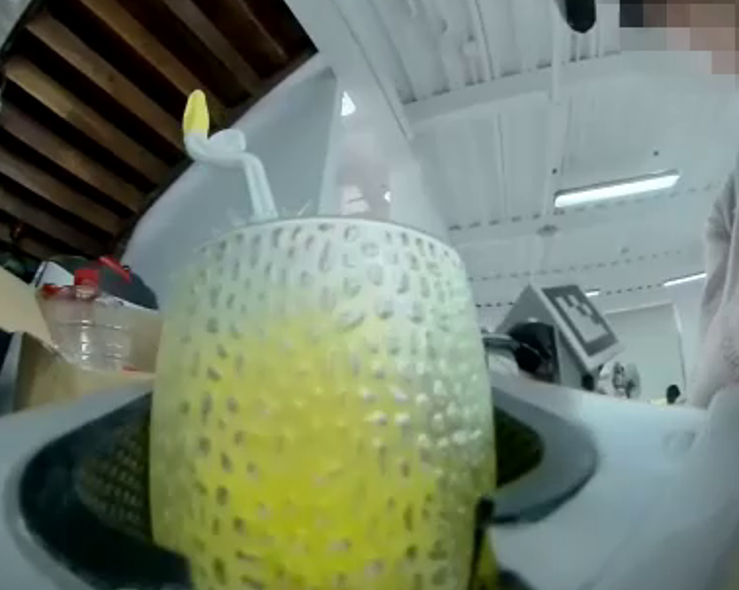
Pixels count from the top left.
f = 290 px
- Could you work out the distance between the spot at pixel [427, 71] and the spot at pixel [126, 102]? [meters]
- 1.77 m
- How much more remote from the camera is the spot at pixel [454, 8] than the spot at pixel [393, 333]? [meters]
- 1.02 m
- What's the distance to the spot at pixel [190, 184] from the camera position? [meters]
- 1.58 m
